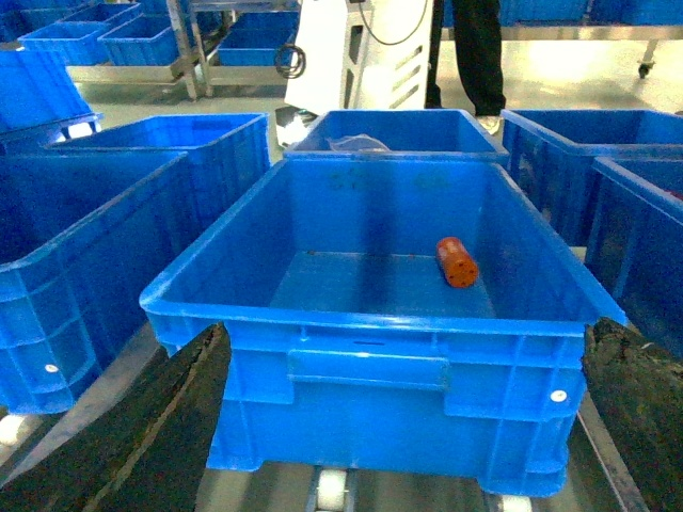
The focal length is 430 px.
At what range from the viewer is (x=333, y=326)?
280 mm

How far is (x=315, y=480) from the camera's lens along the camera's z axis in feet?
1.162

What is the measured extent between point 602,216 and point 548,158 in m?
0.181

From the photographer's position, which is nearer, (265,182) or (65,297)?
(65,297)

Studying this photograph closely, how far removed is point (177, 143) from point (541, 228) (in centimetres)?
95.0

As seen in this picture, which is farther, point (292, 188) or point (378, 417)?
point (292, 188)

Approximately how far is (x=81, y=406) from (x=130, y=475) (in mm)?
434

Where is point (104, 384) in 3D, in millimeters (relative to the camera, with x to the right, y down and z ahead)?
(-256, 125, 446)

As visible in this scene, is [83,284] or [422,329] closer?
[422,329]

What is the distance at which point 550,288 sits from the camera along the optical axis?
36.9 cm

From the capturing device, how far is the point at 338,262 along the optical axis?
689 millimetres

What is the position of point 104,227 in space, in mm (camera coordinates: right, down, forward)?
(-269, -42, 470)

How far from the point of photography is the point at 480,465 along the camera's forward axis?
0.331 metres

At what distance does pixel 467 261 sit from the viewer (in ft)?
1.957

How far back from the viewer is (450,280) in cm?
61.2

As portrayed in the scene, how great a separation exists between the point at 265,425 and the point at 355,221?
0.406m

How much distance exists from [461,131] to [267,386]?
30.96 inches

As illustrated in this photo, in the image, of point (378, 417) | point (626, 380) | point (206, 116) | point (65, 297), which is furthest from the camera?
point (206, 116)

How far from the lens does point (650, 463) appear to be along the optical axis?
3.19 inches

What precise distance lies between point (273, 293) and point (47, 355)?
0.900 ft

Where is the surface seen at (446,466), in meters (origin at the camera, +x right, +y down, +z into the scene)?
(0.079, 0.160, 0.337)

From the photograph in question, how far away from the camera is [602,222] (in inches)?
24.52

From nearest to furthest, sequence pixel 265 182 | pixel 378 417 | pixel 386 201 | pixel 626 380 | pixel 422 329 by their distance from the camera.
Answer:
1. pixel 626 380
2. pixel 422 329
3. pixel 378 417
4. pixel 265 182
5. pixel 386 201
